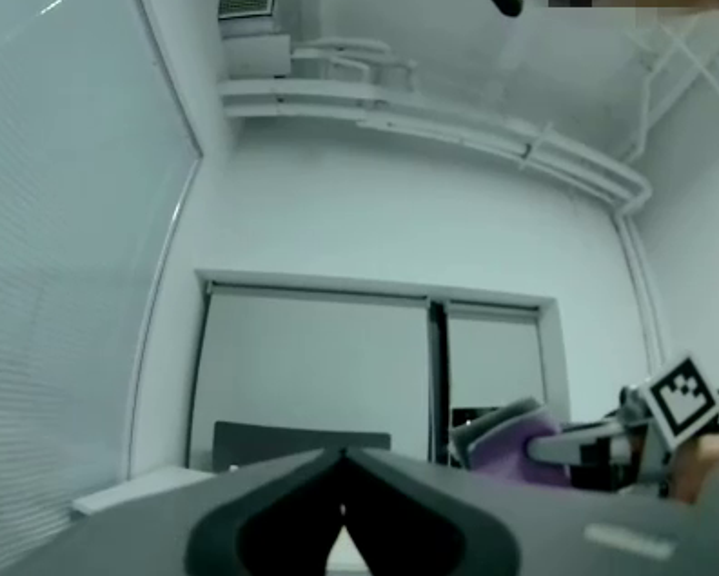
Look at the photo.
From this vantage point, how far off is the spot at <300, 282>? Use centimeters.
Approximately 155.1 cm

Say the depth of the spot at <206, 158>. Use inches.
Approximately 57.1 in

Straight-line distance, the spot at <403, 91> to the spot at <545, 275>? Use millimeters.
Approximately 1548 mm

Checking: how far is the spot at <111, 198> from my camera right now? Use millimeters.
Approximately 766 mm

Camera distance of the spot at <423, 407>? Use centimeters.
Approximately 145.1 cm

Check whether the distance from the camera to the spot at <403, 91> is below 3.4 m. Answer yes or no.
Yes

